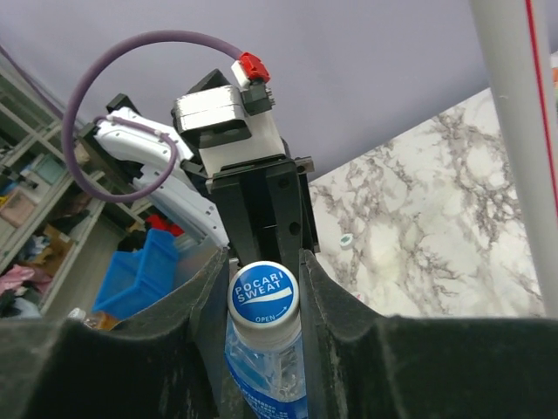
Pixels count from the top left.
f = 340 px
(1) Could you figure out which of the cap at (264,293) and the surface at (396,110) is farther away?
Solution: The surface at (396,110)
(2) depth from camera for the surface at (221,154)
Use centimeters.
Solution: ~24.5 cm
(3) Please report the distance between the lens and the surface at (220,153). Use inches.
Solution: ~9.6 in
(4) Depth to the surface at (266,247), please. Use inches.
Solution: ~10.5 in
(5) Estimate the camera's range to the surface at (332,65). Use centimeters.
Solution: ~71.1 cm
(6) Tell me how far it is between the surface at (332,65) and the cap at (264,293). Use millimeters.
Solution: ~682 mm
